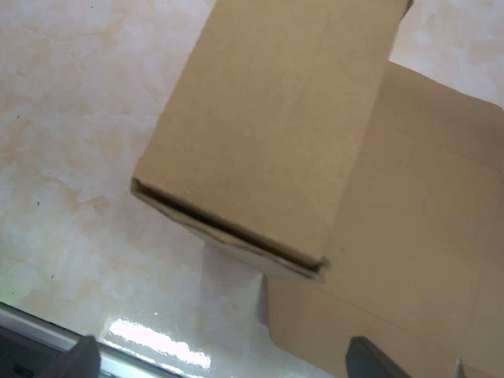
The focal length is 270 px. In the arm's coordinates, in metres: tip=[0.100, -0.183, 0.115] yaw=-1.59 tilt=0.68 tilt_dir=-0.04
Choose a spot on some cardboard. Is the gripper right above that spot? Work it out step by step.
Cardboard: pixel (245, 164)
Spot straight below the gripper: (220, 302)
Error right in the picture: about 0.005 m
Error up in the picture: about 0.051 m
Picture right, in the arm's axes = (cos(yaw), sin(yaw)) = (cos(-1.59), sin(-1.59)) = (-0.019, -1.000)
Picture up, in the arm's axes = (-sin(yaw), cos(yaw)) = (1.000, -0.019)
Move = error right * picture right + error up * picture up = 0.005 * (-0.019, -1.000) + 0.051 * (1.000, -0.019) = (0.051, -0.006) m
New position = tip + move = (0.100, -0.183) + (0.051, -0.006) = (0.151, -0.189) m
Length of the move = sqrt(0.051^2 + (-0.006)^2) = 0.051 m
Lined up (within 0.02 m)? 0.051 >= 0.02, so no
